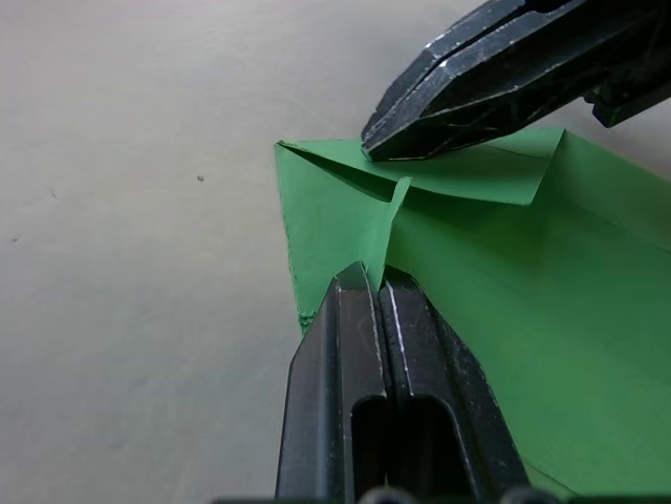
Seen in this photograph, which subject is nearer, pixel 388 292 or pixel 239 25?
pixel 388 292

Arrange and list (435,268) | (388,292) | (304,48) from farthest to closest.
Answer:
(304,48) → (435,268) → (388,292)

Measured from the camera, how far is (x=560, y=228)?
0.118m

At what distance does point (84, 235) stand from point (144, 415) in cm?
4.9

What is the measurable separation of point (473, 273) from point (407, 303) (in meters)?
0.041

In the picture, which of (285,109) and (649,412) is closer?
(649,412)

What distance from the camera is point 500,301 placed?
10.3cm

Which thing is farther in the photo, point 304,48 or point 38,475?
point 304,48

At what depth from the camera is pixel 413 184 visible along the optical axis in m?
0.113

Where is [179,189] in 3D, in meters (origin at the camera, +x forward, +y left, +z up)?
(0.114, 0.043, 0.017)

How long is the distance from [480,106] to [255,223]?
65mm

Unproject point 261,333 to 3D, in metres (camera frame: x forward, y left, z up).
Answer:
(0.096, 0.017, -0.019)

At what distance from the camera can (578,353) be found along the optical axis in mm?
98

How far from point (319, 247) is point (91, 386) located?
59 millimetres

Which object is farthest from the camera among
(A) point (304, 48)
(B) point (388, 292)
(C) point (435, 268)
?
(A) point (304, 48)

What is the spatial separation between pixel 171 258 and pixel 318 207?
1.57 inches

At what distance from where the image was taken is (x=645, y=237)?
0.122 metres

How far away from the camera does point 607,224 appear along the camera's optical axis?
122 millimetres

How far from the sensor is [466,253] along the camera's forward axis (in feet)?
0.360

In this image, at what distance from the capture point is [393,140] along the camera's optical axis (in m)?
0.112

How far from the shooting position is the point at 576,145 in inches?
5.54

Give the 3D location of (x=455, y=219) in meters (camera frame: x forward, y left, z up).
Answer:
(0.115, -0.033, 0.009)

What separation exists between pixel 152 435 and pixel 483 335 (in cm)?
7.5
